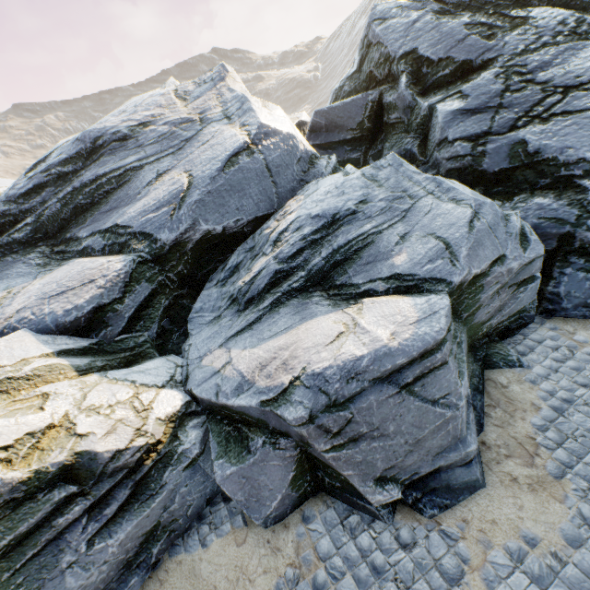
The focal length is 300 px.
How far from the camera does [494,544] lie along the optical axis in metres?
3.69

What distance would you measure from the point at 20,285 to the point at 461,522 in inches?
414

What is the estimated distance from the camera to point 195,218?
7.02 meters

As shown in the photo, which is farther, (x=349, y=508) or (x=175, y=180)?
(x=175, y=180)

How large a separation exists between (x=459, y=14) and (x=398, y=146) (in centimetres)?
414

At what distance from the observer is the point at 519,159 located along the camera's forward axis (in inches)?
255

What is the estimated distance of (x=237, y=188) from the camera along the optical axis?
24.9 ft

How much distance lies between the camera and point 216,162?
780cm

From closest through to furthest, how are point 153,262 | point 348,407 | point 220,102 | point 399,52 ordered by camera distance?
point 348,407
point 153,262
point 399,52
point 220,102

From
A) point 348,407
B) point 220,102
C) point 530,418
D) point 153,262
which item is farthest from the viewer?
point 220,102

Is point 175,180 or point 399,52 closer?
point 175,180

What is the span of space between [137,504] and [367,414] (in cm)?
370

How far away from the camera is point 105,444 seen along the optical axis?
4238 millimetres

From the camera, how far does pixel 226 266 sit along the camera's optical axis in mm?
7492

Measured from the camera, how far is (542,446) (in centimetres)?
441

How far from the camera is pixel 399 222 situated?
5.64m

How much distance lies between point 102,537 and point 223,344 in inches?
126

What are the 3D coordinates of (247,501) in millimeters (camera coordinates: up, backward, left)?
(-3025, -4312, 694)

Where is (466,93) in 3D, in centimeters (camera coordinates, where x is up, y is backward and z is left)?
(517, -758, -442)

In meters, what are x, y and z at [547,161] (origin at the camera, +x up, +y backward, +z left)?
(2.79, -6.18, -5.28)

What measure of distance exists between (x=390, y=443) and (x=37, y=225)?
1213 centimetres

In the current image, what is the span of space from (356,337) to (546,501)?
3244 millimetres

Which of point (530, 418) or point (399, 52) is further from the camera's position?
point (399, 52)
